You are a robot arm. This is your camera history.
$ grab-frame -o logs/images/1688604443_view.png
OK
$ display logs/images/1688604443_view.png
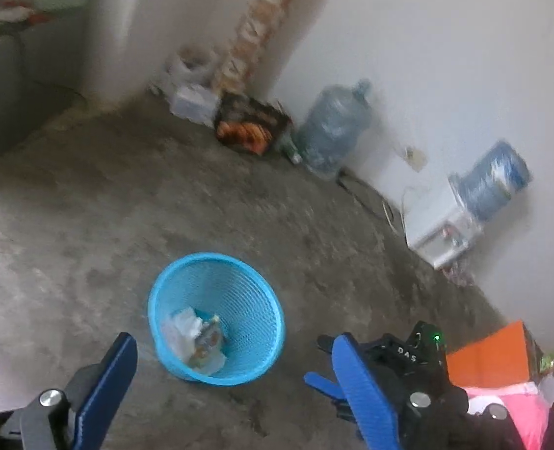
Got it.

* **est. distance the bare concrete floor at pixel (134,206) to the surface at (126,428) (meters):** 0.60
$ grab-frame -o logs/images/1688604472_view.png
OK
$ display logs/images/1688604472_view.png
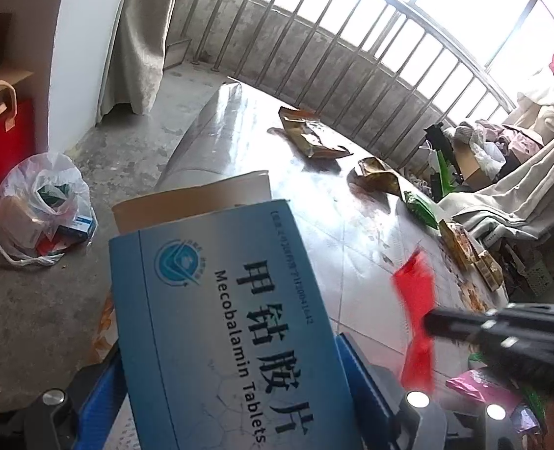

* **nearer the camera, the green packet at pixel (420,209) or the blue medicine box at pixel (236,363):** blue medicine box
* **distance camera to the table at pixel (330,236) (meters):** 0.31
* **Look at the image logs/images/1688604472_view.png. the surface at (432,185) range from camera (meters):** 1.43
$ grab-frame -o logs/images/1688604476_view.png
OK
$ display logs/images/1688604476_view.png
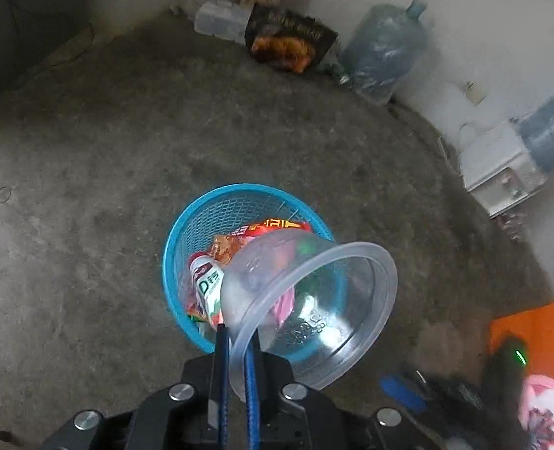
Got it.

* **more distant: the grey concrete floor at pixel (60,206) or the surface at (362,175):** surface at (362,175)
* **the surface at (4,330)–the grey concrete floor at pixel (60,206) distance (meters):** 0.27
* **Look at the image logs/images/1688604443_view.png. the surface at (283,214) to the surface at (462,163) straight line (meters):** 1.07
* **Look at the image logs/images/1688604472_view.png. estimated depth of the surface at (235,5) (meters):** 1.57
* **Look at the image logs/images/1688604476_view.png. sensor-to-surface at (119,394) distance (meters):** 0.40
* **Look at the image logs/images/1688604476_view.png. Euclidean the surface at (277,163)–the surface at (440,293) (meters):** 0.63
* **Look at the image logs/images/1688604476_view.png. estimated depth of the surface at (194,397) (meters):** 0.07
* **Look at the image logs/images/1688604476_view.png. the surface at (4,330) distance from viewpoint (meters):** 0.34
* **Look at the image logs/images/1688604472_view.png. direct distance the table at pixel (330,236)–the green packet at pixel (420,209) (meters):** 0.24
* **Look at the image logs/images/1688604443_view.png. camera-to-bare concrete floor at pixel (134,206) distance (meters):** 0.80
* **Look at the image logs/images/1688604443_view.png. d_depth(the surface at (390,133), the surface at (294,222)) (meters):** 0.31
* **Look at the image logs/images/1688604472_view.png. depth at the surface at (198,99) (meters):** 1.46
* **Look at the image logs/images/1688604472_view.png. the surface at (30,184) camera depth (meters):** 0.59
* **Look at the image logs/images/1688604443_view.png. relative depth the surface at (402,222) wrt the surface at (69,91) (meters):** 0.75
